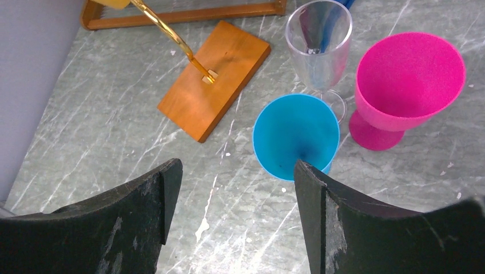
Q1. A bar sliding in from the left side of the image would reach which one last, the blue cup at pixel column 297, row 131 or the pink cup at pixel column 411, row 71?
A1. the pink cup

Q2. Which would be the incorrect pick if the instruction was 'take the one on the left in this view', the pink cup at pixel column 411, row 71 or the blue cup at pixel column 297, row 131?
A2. the pink cup

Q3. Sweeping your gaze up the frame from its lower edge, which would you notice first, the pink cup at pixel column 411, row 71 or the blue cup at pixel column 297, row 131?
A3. the blue cup

